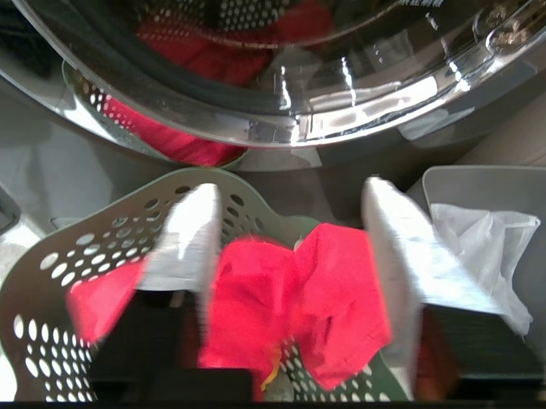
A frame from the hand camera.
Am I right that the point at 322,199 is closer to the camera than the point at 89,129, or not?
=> no
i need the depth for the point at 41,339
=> ~36 cm
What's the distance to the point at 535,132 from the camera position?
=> ~49 cm
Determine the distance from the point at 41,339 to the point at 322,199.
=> ~38 cm
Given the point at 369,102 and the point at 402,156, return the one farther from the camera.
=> the point at 402,156
